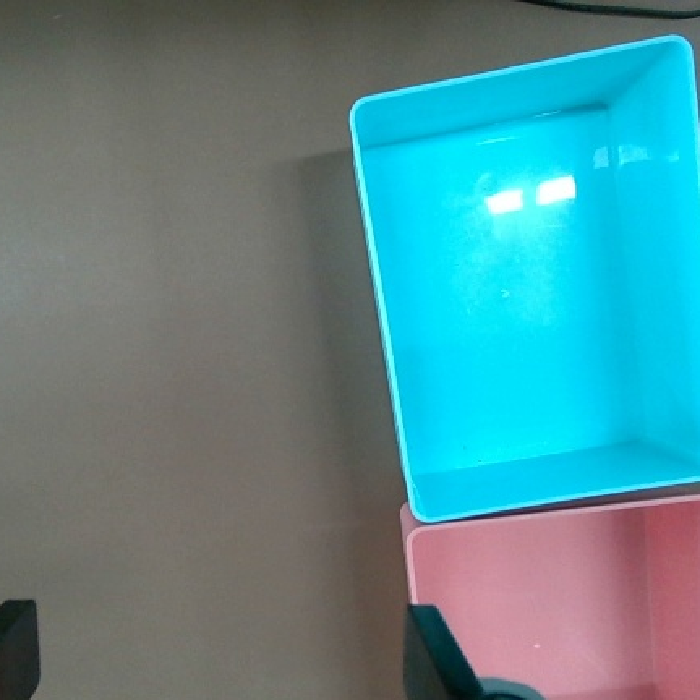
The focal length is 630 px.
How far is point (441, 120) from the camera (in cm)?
51.8
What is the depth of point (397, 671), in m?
0.601
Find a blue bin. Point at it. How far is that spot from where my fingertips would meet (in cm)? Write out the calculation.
Where the fingertips would meet: at (226, 619), depth ≈ 16.4 cm
Blue bin: at (532, 193), depth ≈ 54.9 cm
Ahead = object depth − fingertip depth = 54.9 − 16.4 = 38.5 cm
Right of the fingertips ≈ 24.3 cm
Down from the fingertips ≈ -23.4 cm
Straight-line distance = √(ahead² + right² + down²) = √(38.5² + 24.3² + (-23.4)²) = 51.2 cm
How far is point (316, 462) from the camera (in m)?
0.586
